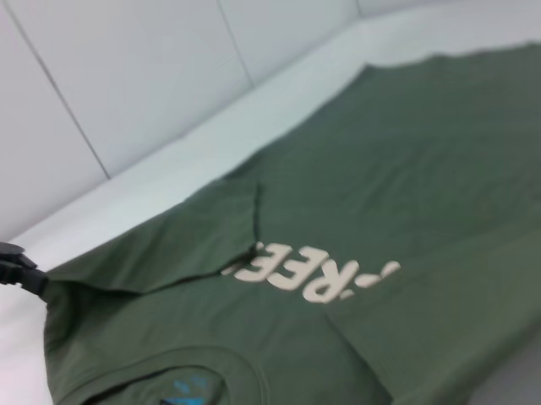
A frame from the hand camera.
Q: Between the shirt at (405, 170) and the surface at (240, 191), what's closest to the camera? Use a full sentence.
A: In the depth comparison of the shirt at (405, 170) and the surface at (240, 191), the closer one is the shirt at (405, 170).
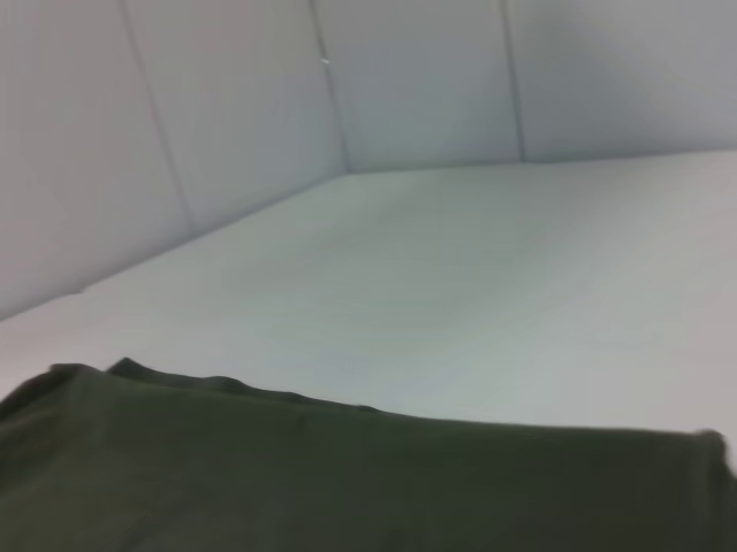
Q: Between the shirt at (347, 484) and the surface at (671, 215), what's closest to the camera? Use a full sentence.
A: In the depth comparison of the shirt at (347, 484) and the surface at (671, 215), the closer one is the shirt at (347, 484).
